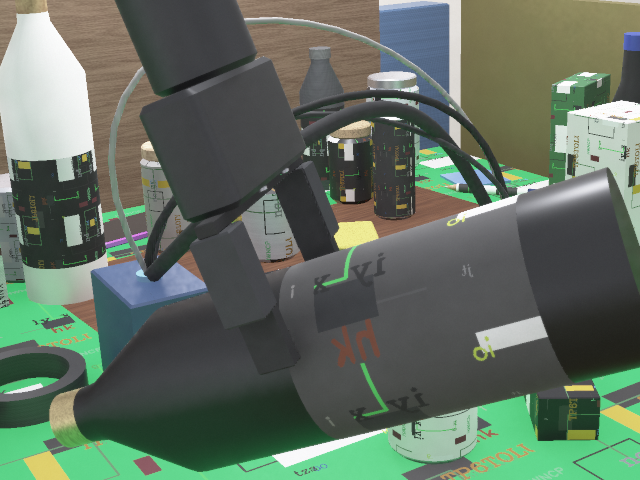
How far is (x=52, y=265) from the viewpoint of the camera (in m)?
1.029

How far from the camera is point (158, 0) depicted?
0.432m

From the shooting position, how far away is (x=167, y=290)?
79.9 cm

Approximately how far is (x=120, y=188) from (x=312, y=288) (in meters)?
1.138

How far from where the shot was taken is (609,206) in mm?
407

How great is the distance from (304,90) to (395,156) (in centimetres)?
21.0

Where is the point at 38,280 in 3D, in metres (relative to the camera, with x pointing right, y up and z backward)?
(-0.293, -0.042, -1.039)

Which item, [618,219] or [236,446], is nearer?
[618,219]

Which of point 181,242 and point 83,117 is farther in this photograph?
point 83,117

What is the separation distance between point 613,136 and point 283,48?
0.840m

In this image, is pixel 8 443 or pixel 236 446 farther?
pixel 8 443

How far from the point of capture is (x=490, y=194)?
1.352 meters

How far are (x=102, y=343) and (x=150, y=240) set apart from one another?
0.379 feet

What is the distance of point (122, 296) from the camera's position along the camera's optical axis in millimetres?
791

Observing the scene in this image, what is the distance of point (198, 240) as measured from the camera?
421 millimetres

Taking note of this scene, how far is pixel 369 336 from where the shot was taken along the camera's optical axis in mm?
437

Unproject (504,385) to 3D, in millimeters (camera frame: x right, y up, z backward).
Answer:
(80, -63, -433)
